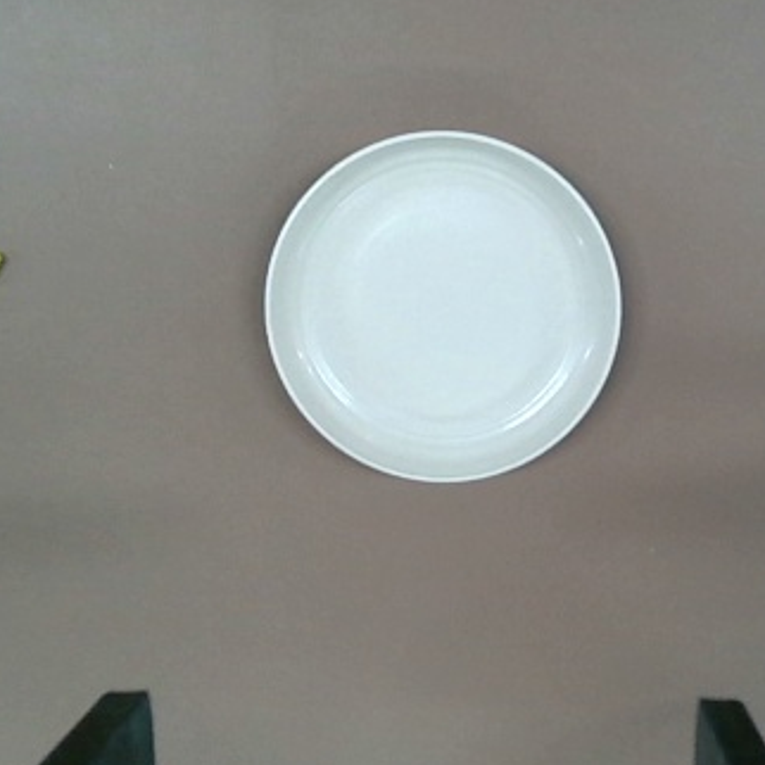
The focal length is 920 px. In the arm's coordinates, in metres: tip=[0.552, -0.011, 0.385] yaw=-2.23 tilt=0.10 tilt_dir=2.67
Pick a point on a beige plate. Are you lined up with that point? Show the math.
Beige plate: at (443, 305)
Going straight down, the gripper lands at: (454, 344)
Gap right in the picture ≈ -0.006 m
Gap up in the picture ≈ 0.024 m
Picture right, in the arm's axes = (cos(yaw), sin(yaw)) = (cos(-2.23), sin(-2.23)) = (-0.612, -0.790)
Picture up, in the arm's axes = (-sin(yaw), cos(yaw)) = (0.790, -0.612)
Move = gap right × picture right + gap up × picture up = -0.006 × (-0.612, -0.790) + 0.024 × (0.790, -0.612) = (0.023, -0.010) m
Target = tip + move = (0.552, -0.011) + (0.023, -0.010) = (0.575, -0.021) m
Distance to move = √(0.023² + (-0.010)²) = 0.025 m
Lined up (within 0.02 m)? 0.025 ≥ 0.02, so no
